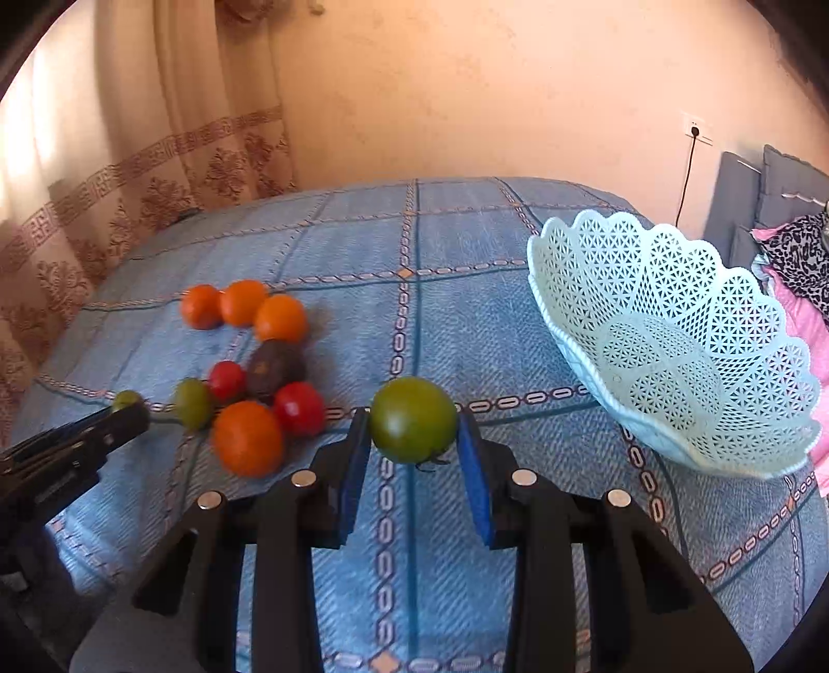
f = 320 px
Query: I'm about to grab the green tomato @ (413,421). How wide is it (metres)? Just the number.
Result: 0.031
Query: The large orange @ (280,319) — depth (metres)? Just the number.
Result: 0.188
